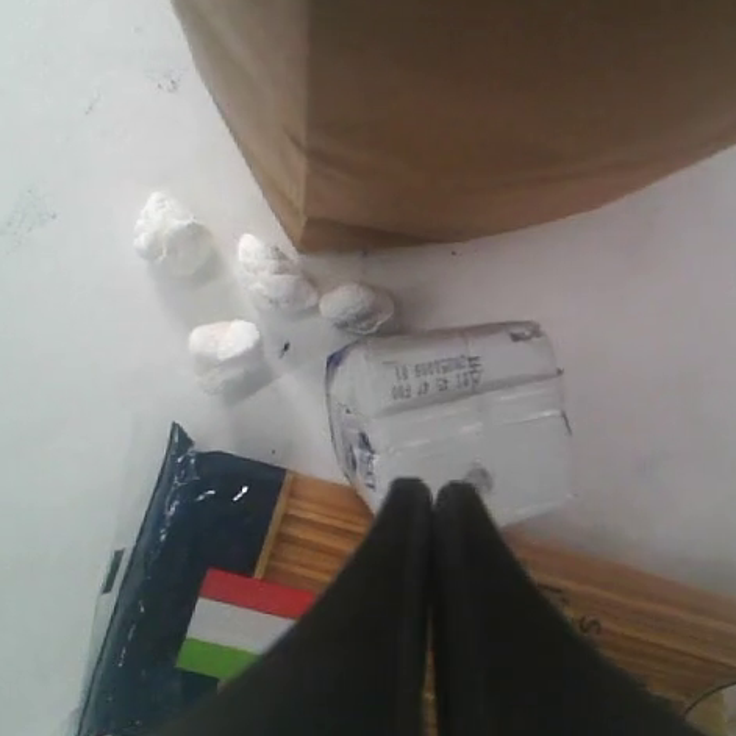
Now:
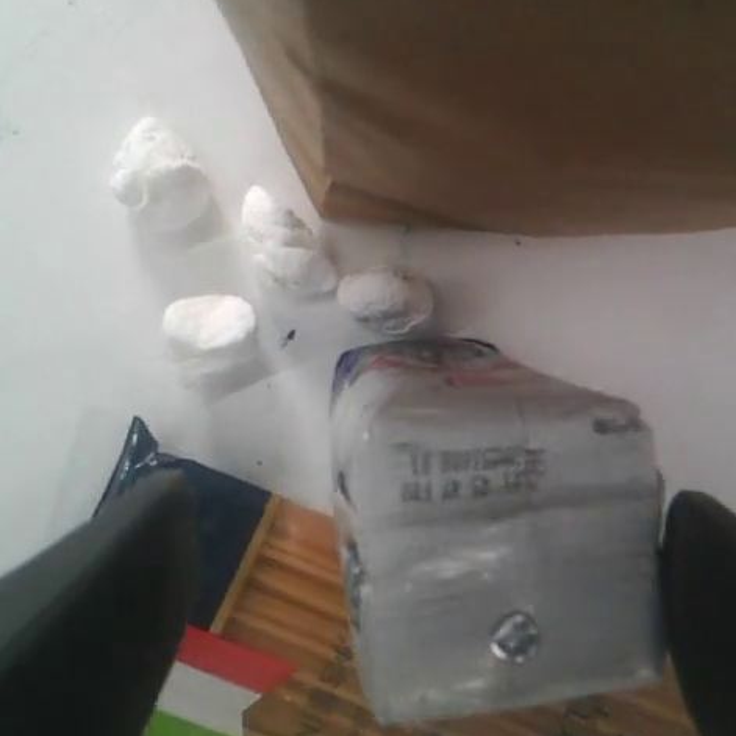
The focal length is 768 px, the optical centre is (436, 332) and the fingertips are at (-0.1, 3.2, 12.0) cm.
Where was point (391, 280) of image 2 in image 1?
[359, 290]
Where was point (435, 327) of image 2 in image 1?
[397, 326]
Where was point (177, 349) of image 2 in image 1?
[202, 363]
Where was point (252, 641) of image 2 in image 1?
[288, 582]
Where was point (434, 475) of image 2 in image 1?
[411, 380]
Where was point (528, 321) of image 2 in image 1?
[470, 310]
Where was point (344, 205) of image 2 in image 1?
[316, 238]
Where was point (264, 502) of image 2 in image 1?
[282, 476]
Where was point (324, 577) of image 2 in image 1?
[338, 525]
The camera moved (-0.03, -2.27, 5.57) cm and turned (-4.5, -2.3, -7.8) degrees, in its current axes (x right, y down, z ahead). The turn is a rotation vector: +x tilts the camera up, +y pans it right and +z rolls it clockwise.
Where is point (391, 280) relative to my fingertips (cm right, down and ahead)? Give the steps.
Match in image 1: (359, 290)
Lens distortion: small
Corrected for the turn = (359, 290) rotated by (4.5, 2.3, 7.8) degrees = (400, 221)
Parallax in y = 221 − 280 = -59 px
Pixels from centre = 221 − 332 = -111 px
Depth = (focal length × move down − pixels from centre × move ahead) ÷ parallax = (768 × (-2.27) − (-111) × 5.57) ÷ (-59) = (-1743.36 − (-618.27)) ÷ (-59) = -1125.09 ÷ (-59) = 19.1 cm
Right of the camera = (x − centre x) × depth ÷ focal length = (391 − 436) × 19.1 ÷ 768 = -1.1 cm
Down from the camera = (y − centre y) × depth ÷ focal length = (280 − 332) × 19.1 ÷ 768 = -1.3 cm
Offset = (right, down, depth) − fingertips = (-1.1, -1.3, 19.1) − (-0.1, 3.2, 12.0) = (-1.0, -4.5, 7.1) cm
Would closing now pinch that exact spot? no
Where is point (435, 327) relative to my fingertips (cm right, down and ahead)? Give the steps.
Match in image 1: (397, 326)
Lens distortion: small
Corrected for the turn = (397, 326) rotated by (4.5, 2.3, 7.8) degrees = (433, 263)
Parallax in y = 263 − 327 = -64 px
Pixels from centre = 263 − 332 = -69 px
Depth = (focal length × move down − pixels from centre × move ahead) ÷ parallax = (768 × (-2.27) − (-69) × 5.57) ÷ (-64) = (-1743.36 − (-384.33)) ÷ (-64) = -1359.03 ÷ (-64) = 21.2 cm
Right of the camera = (x − centre x) × depth ÷ focal length = (435 − 436) × 21.2 ÷ 768 = 0.0 cm
Down from the camera = (y − centre y) × depth ÷ focal length = (327 − 332) × 21.2 ÷ 768 = -0.1 cm
Offset = (right, down, depth) − fingertips = (0.0, -0.1, 21.2) − (-0.1, 3.2, 12.0) = (0.1, -3.3, 9.2) cm
Would closing now pinch that exact spot? no
